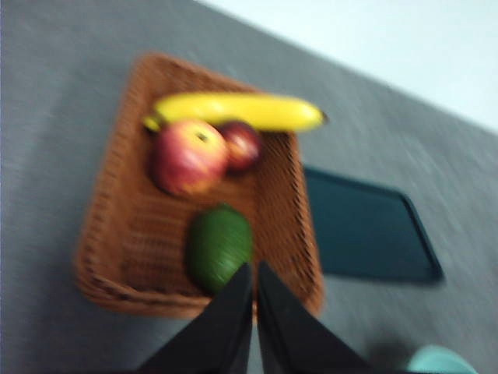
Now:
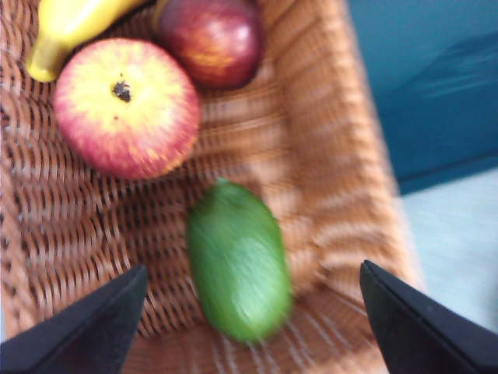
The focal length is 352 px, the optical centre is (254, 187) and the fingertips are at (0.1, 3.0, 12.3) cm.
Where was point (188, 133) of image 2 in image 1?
[218, 171]
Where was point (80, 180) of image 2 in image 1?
[143, 178]
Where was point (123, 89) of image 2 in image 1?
[202, 136]
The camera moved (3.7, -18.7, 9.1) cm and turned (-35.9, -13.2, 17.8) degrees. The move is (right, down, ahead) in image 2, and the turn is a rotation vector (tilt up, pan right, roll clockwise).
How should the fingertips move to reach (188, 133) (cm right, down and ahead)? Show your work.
In image 1: (218, 171)
Lens distortion: small
Corrected for the turn = (218, 171) rotated by (35.9, 13.2, -17.8) degrees = (257, -87)
Shift in y = -87 − 133 = -220 px
Pixels from centre = -87 − 187 = -274 px
Depth = (focal length × move down − pixels from centre × move ahead) ÷ shift = (352 × (-18.7) − (-274) × 9.1) ÷ (-220) = (-6582.4 − (-2493.4)) ÷ (-220) = -4089 ÷ (-220) = 18.6 cm
Right of the camera = (x − centre x) × depth ÷ focal length = (188 − 254) × 18.6 ÷ 352 = -3.5 cm
Down from the camera = (y − centre y) × depth ÷ focal length = (133 − 187) × 18.6 ÷ 352 = -2.9 cm
From the fingertips = (right, down, depth) − fingertips = (-3.5, -2.9, 18.6) − (0.1, 3.0, 12.3) = (-3.6, -5.9, 6.3) cm
Between the fingers? no
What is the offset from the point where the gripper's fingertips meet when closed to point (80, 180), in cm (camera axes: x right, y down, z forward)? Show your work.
In image 1: (143, 178)
Lens distortion: small
Corrected for the turn = (143, 178) rotated by (35.9, 13.2, -17.8) degrees = (179, -39)
Shift in y = -39 − 180 = -219 px
Pixels from centre = -39 − 187 = -226 px
Depth = (focal length × move down − pixels from centre × move ahead) ÷ shift = (352 × (-18.7) − (-226) × 9.1) ÷ (-219) = (-6582.4 − (-2056.6)) ÷ (-219) = -4525.8 ÷ (-219) = 20.7 cm
Right of the camera = (x − centre x) × depth ÷ focal length = (80 − 254) × 20.7 ÷ 352 = -10.2 cm
Down from the camera = (y − centre y) × depth ÷ focal length = (180 − 187) × 20.7 ÷ 352 = -0.4 cm
From the fingertips = (right, down, depth) − fingertips = (-10.2, -0.4, 20.7) − (0.1, 3.0, 12.3) = (-10.3, -3.4, 8.4) cm
Between the fingers? no
